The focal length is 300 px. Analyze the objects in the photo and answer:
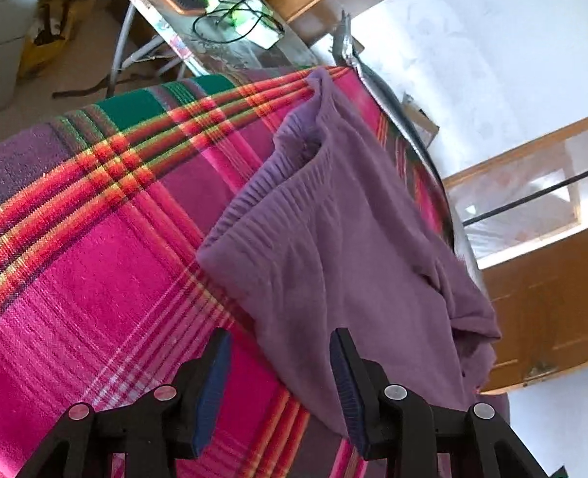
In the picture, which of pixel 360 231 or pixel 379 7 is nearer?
pixel 360 231

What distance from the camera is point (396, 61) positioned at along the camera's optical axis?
4.026 feet

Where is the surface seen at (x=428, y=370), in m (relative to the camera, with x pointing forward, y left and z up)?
(0.269, -0.142, -0.134)

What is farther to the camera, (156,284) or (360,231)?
(360,231)

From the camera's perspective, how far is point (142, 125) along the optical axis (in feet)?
0.426

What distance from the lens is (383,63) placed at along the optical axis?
4.114 feet

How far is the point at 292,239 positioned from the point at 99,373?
0.369ft

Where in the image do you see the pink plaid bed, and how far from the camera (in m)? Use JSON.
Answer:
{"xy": [58, 293], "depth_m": 0.078}

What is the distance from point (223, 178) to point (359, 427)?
13.8 centimetres

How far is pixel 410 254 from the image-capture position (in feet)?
1.009

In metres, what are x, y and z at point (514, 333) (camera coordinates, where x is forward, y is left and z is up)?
(1.237, -1.195, -0.484)

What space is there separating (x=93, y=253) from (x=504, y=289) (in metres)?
2.065

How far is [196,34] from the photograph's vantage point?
0.405 m

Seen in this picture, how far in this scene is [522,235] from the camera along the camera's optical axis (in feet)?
5.474

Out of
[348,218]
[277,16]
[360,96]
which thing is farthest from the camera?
[277,16]

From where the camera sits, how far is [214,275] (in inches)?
5.05

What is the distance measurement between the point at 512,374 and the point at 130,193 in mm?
1597

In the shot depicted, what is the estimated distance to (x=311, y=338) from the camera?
149mm
